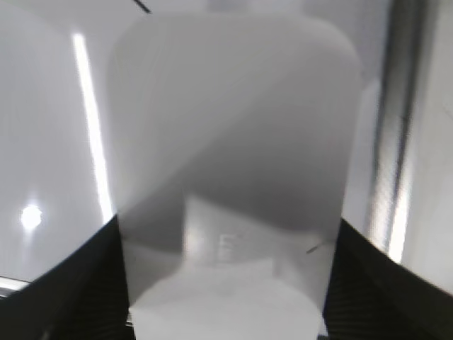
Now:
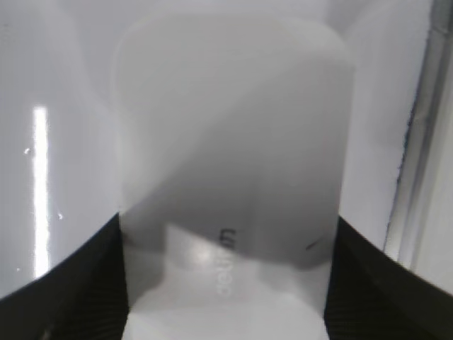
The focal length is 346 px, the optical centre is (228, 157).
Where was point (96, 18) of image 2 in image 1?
out of view
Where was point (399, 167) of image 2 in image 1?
out of view
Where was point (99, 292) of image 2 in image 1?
on the gripper
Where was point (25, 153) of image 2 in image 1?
out of view
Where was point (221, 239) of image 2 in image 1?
moved
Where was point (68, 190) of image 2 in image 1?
out of view
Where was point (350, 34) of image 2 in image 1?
out of view
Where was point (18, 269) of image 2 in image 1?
out of view
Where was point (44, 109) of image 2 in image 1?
out of view
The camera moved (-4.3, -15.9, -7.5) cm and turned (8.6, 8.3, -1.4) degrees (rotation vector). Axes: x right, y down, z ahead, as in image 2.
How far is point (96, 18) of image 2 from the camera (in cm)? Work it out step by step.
Match in image 1: out of view, so can't triangulate
Estimated depth ~ 21.1 cm
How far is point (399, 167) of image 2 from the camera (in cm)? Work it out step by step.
Match in image 1: out of view, so can't triangulate
Estimated depth ~ 21.5 cm
